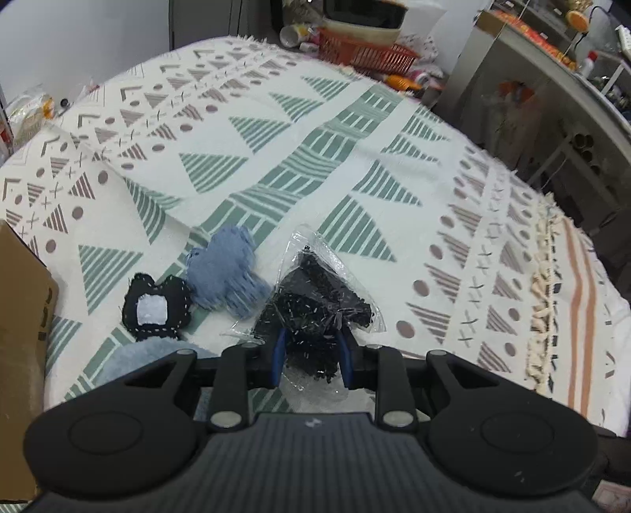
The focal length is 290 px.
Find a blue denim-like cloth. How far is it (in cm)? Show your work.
Location: (220, 276)
Edges: (211, 239), (241, 318)
Apparent size = √((241 − 211)² + (318 − 239)²) = 85 px
Physical size ≈ 6.1 cm
Depth = focal length × physical size / apparent size = 290 × 6.1 / 85 = 20.8 cm
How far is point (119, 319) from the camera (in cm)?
19.0
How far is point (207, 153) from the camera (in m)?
0.292
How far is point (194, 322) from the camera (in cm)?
19.9
